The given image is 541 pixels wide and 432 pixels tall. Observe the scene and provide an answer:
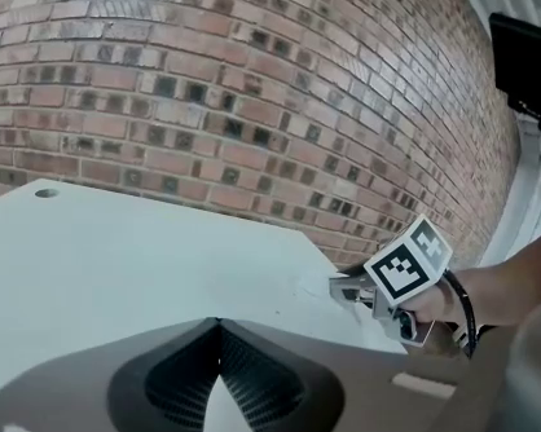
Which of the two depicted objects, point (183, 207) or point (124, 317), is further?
point (183, 207)

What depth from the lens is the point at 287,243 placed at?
0.507m

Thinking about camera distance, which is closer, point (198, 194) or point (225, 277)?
point (225, 277)

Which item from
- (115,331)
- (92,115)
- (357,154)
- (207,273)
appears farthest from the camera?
(357,154)

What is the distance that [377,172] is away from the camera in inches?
27.13

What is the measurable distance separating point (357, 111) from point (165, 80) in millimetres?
551

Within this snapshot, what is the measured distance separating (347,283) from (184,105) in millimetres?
496

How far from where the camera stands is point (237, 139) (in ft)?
1.567

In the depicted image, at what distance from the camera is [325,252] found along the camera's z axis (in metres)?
0.750

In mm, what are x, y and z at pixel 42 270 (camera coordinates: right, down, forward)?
(-267, 68, 125)

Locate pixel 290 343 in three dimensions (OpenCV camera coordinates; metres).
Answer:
(0.011, 0.056, 0.079)

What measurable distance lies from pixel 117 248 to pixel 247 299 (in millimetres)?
213

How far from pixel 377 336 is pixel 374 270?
156mm

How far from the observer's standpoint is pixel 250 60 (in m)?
0.411

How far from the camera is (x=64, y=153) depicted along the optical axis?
306 mm

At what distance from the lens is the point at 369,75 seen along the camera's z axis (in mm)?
540

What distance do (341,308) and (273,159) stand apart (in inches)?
15.47

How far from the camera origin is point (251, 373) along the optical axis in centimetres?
7.0

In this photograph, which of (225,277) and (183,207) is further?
(183,207)

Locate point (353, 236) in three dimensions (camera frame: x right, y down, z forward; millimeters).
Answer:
(327, 75, 769)

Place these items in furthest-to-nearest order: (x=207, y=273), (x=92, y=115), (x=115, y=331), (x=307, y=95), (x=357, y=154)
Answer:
(x=357, y=154) > (x=307, y=95) > (x=92, y=115) > (x=207, y=273) > (x=115, y=331)

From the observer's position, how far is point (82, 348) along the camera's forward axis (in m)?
0.096

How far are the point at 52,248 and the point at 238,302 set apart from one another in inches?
11.06
